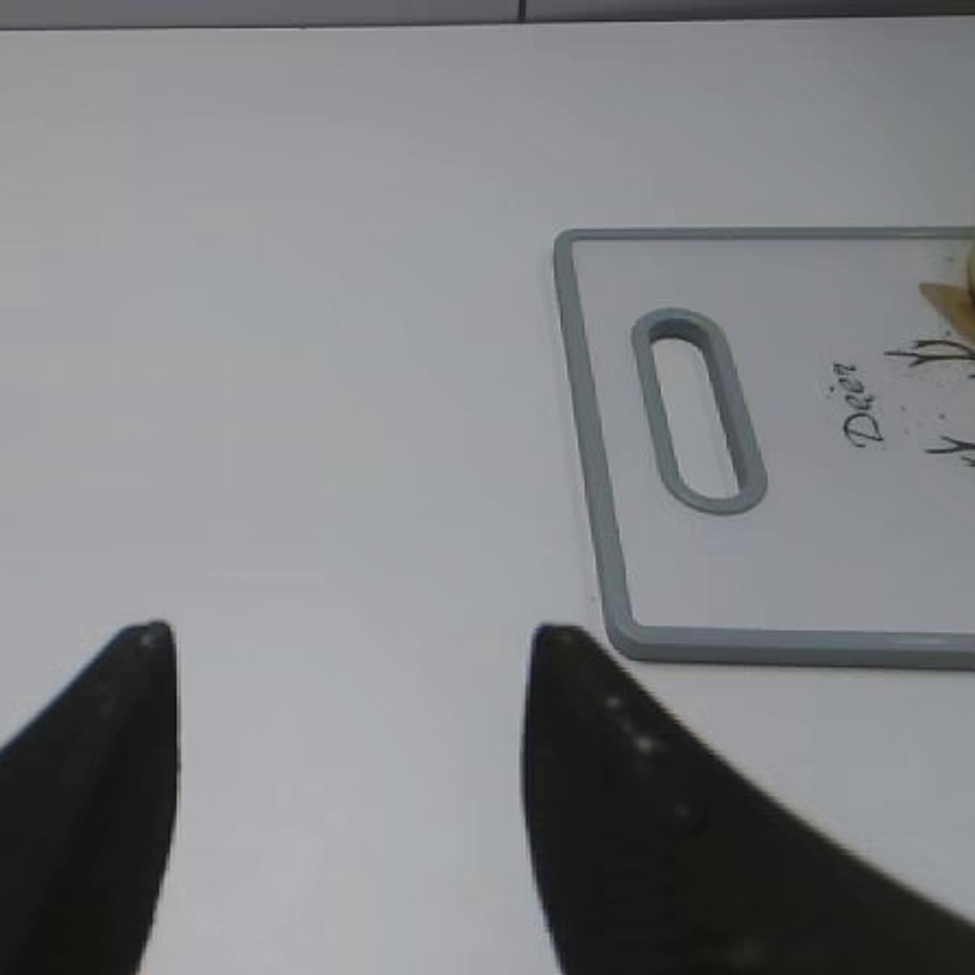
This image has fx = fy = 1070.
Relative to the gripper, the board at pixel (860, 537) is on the right.
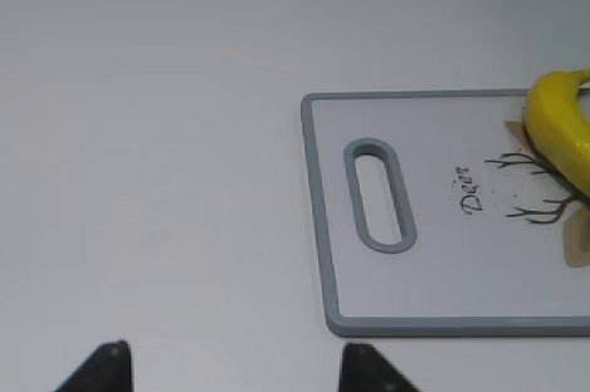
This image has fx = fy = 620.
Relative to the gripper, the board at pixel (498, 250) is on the right.
